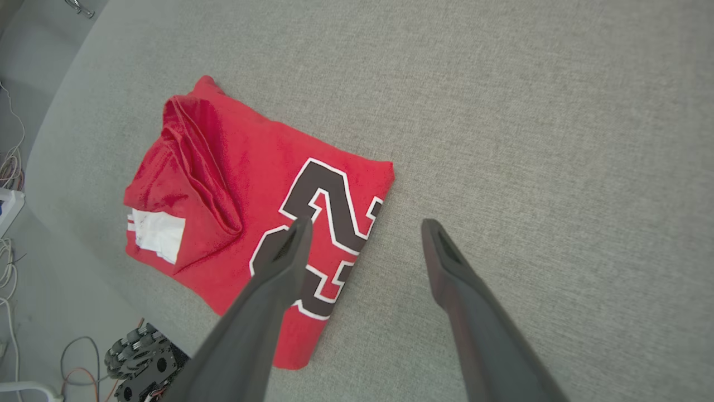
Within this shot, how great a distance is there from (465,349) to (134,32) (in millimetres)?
520

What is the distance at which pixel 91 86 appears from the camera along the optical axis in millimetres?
381

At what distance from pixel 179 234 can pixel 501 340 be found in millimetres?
263

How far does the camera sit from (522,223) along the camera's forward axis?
0.168 meters

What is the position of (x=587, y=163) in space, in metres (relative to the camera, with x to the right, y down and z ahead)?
(0.142, -0.022, 0.163)

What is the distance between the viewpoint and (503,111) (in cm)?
18.5

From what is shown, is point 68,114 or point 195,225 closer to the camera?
point 195,225

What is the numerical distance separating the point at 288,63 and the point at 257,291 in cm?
23.8

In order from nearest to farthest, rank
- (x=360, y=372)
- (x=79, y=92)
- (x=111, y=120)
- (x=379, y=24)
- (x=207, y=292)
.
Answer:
(x=360, y=372), (x=207, y=292), (x=379, y=24), (x=111, y=120), (x=79, y=92)

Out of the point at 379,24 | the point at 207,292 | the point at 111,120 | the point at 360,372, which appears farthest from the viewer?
the point at 111,120

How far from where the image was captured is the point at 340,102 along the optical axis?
226 mm

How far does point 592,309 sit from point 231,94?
1.081ft

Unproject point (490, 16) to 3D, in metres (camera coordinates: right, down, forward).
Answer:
(0.104, -0.140, 0.205)

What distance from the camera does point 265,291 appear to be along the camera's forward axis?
0.074 m

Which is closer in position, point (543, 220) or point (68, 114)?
point (543, 220)

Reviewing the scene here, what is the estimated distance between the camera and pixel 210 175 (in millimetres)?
209

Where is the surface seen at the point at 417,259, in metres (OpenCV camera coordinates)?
(0.042, 0.040, 0.185)

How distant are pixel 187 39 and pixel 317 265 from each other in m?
0.319

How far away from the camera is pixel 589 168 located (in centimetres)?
16.3

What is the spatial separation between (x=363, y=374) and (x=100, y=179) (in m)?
0.384

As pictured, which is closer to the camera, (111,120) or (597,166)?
(597,166)

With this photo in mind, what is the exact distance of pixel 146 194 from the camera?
8.83 inches

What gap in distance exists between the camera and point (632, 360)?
0.140 meters
